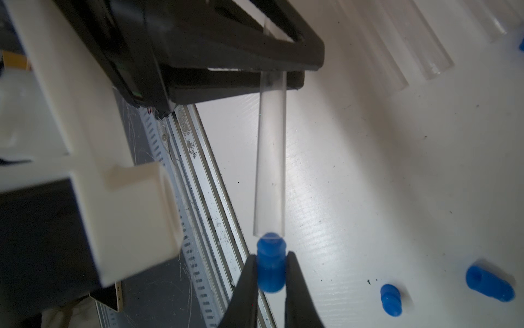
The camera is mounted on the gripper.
Where would you grab the test tube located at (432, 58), its left or right side, to pull it out toward the nearest side edge of the image? right
If some code reports x(the blue stopper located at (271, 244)) > x(the test tube) for this photo, which way across the image, right or left, does its x-axis run? left
